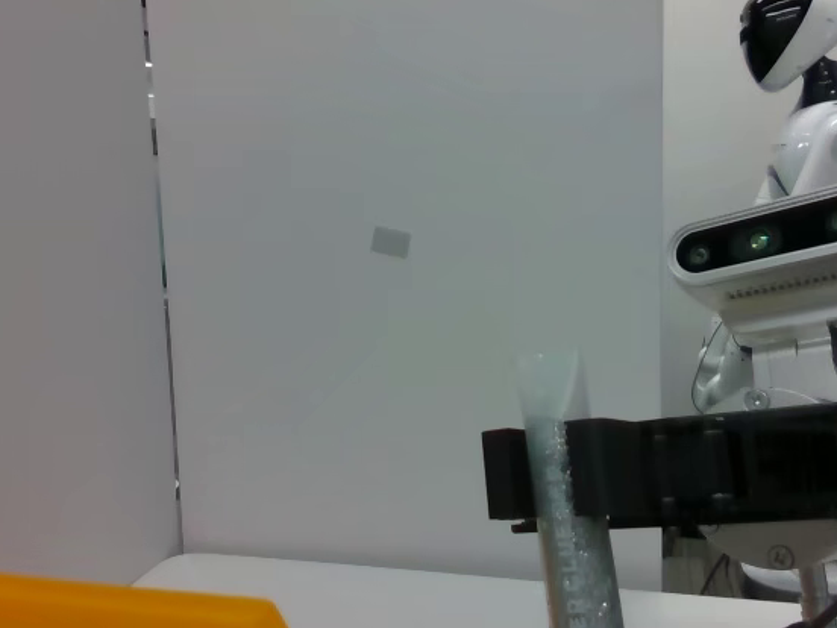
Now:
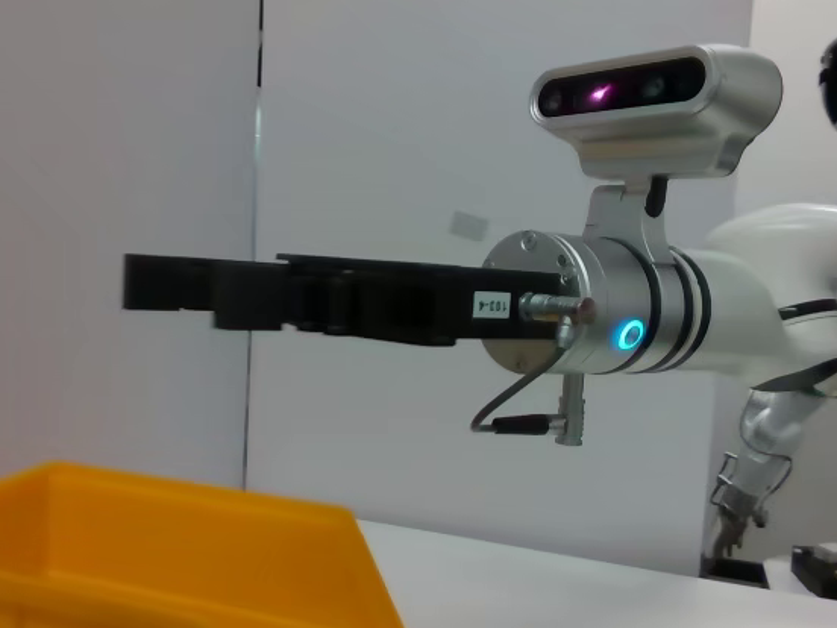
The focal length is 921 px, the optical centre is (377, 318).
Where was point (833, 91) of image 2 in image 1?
[753, 50]
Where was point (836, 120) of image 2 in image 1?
[760, 79]
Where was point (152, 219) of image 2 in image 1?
[43, 270]
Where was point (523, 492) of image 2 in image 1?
[472, 515]
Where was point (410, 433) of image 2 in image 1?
[349, 463]
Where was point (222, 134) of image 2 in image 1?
[116, 166]
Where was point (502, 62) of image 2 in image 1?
[409, 67]
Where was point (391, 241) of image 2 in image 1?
[311, 264]
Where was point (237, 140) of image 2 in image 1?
[134, 170]
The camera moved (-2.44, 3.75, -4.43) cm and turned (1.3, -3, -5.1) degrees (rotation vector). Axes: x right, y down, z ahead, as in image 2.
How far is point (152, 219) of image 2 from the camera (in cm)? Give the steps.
Same point in image 1: (43, 270)
Lens distortion: small
Corrected for the turn = (43, 270) rotated by (-1.3, 3, 5.1) degrees = (101, 265)
Disparity in x = 101 − 152 = -51 px
Pixels from centre = 101 − 377 = -276 px
Depth = (focal length × move right − pixels from centre × move ahead) / disparity = (921 × (-2.44) − (-276) × (-4.43)) / (-51) = (-2247.24 − 1222.68) / (-51) = -3469.92 / (-51) = 68.0 cm
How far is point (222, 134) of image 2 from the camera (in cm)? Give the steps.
Same point in image 1: (116, 166)
Lens distortion: small
Corrected for the turn = (116, 166) rotated by (-1.3, 3, 5.1) degrees = (181, 169)
Disparity in x = 181 − 222 = -41 px
Pixels from centre = 181 − 377 = -196 px
Depth = (focal length × move right − pixels from centre × move ahead) / disparity = (921 × (-2.44) − (-196) × (-4.43)) / (-41) = (-2247.24 − 868.28) / (-41) = -3115.52 / (-41) = 76.0 cm
